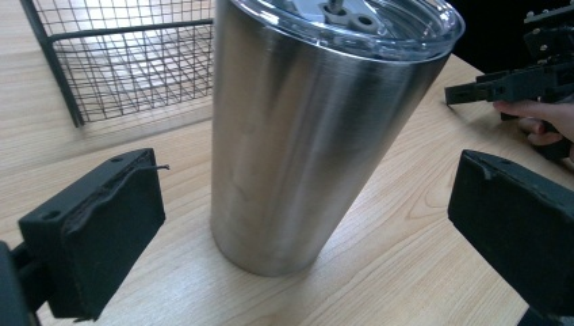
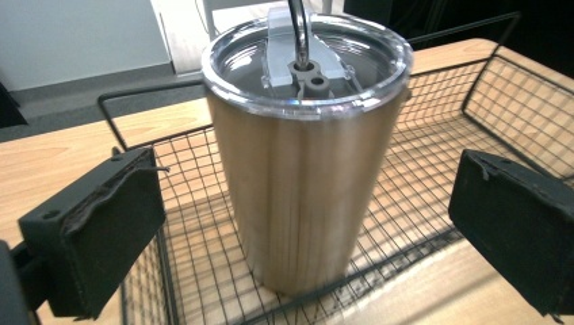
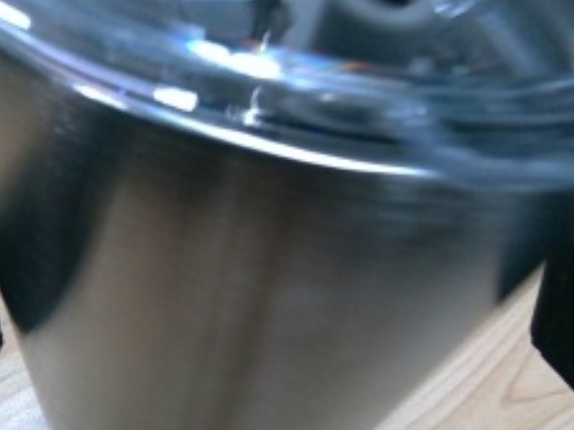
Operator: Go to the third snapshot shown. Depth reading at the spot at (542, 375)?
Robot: 215 millimeters, roughly.
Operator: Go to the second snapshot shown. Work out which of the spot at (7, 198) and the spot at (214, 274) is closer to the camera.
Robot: The spot at (214, 274) is closer to the camera.
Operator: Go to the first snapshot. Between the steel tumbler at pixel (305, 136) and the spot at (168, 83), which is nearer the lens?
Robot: the steel tumbler at pixel (305, 136)
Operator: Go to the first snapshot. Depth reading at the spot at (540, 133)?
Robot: Roughly 331 millimeters from the viewpoint.
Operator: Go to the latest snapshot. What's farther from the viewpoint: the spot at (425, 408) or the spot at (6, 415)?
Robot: The spot at (425, 408) is farther.
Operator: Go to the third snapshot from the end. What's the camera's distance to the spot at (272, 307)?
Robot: Maybe 180 millimeters.
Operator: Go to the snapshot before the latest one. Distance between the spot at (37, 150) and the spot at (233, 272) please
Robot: Looks like 278 millimeters.
